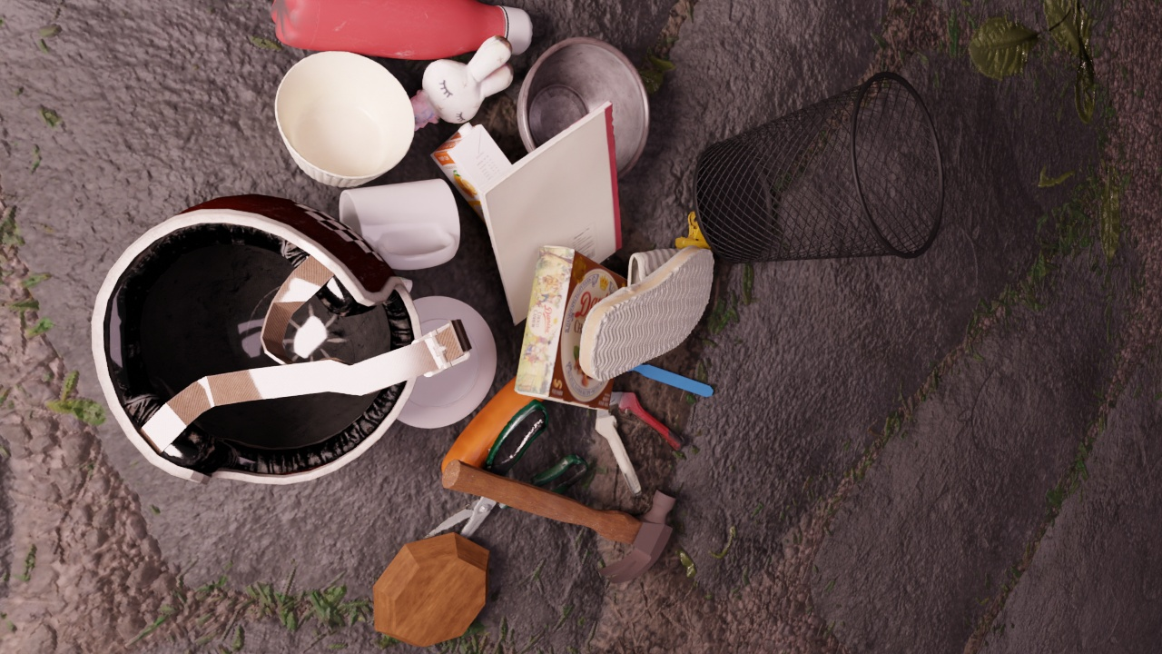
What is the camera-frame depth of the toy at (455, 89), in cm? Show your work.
Opposite edges: (412, 107), (510, 66)
Real size across the view ≈ 10.1 cm
Apparent size = √((510 - 412)² + (107 - 66)²) = 106 px
Focal length ≈ 830 px
Distance = focal length × real size / apparent size = 830 × 10.1 / 106 = 79.1 cm
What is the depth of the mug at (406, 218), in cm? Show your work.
Opposite edges: (339, 219), (459, 219)
Real size across the view ≈ 10.9 cm
Apparent size = 459 - 339 = 120 px
Distance = focal length × real size / apparent size = 830 × 10.9 / 120 = 75.4 cm
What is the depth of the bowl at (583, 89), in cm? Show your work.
Opposite edges: (619, 50), (619, 176)
Real size across the view ≈ 12.9 cm
Apparent size = 176 - 50 = 126 px
Distance = focal length × real size / apparent size = 830 × 12.9 / 126 = 85.0 cm
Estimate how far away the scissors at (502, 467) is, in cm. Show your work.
Opposite edges: (424, 537), (547, 414)
Real size across the view ≈ 18.5 cm
Apparent size = √((547 - 424)² + (537 - 414)²) = 174 px
Distance = focal length × real size / apparent size = 830 × 18.5 / 174 = 88.2 cm
